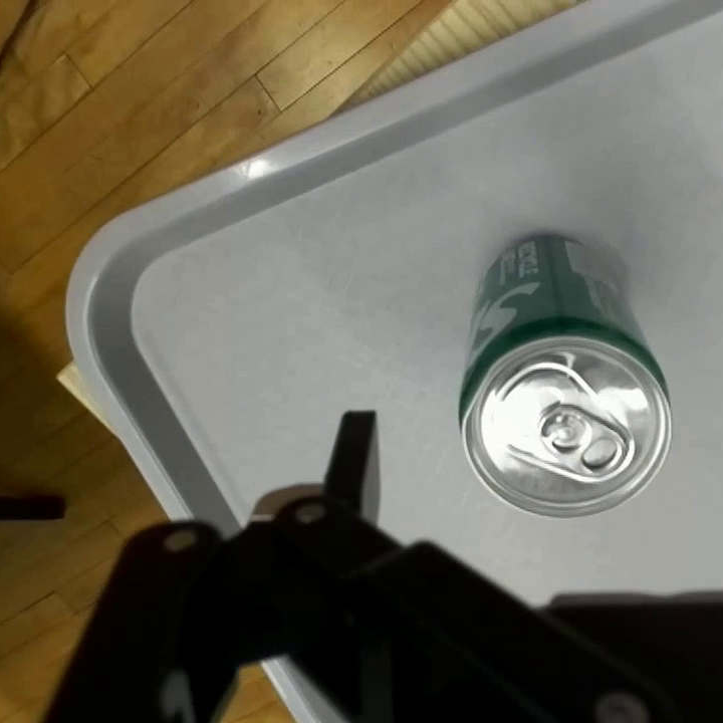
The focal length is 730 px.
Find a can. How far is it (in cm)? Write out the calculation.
Pixel: (563, 398)
Edge pixels: (460, 423), (643, 337)
Apparent size = sqrt((643 - 460)^2 + (423 - 337)^2) = 202 px
True size: about 5.2 cm
Depth = focal length * true size / apparent size = 730 * 5.2 / 202 = 18.8 cm
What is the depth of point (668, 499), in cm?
31.3
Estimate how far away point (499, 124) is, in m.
0.265
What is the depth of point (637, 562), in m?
0.326
